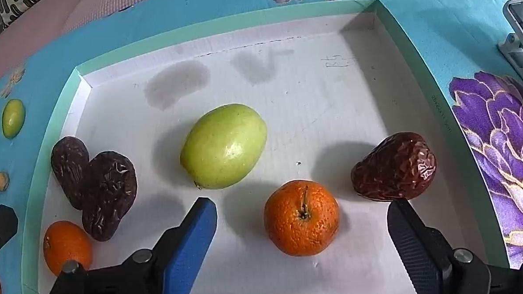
Input: Work out whether the white tray or the orange @ (302, 212) is the more distant one.
Output: the white tray
Input: Quick one: is the orange @ (302, 212) under 2 centimetres wide? Return a boolean.
Output: false
Input: I'm about to grab the green fruit @ (224, 144). How wide is it?
Output: 4.6 centimetres
Input: dist the orange @ (302, 212) to the white tray @ (331, 85)?
Output: 10.0 centimetres
